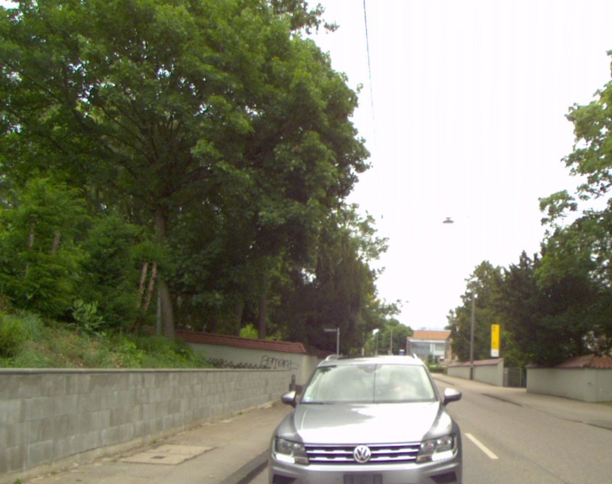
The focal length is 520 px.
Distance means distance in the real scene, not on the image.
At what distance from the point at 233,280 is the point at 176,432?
9.42 metres

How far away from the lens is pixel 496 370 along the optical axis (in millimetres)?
37592

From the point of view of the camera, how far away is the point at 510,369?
125 ft

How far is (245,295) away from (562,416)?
1190 cm

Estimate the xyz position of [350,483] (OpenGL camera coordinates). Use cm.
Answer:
(36, -196, -397)

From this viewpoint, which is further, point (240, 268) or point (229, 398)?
point (240, 268)

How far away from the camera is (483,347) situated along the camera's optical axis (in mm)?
53372

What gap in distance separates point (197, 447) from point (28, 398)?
3722 millimetres

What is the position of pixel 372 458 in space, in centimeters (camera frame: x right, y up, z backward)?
(56, -179, -406)

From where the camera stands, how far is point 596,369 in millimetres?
19813

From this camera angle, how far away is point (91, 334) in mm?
12512

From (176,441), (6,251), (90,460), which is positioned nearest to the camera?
(90,460)

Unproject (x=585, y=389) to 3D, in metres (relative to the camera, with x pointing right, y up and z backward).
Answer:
(11.85, -5.98, -19.84)

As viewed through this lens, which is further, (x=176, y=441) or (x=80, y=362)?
(x=80, y=362)

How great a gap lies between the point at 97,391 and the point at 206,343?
52.0 ft

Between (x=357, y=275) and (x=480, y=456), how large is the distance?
1817cm

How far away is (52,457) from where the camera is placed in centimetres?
621

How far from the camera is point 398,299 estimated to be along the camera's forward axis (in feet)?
124

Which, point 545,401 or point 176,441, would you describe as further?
point 545,401

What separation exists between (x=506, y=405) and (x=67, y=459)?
59.1 ft

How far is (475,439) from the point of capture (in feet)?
32.3

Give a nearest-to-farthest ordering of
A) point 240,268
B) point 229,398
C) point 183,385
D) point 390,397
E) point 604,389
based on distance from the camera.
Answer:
point 390,397
point 183,385
point 229,398
point 240,268
point 604,389

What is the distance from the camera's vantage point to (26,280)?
418 inches
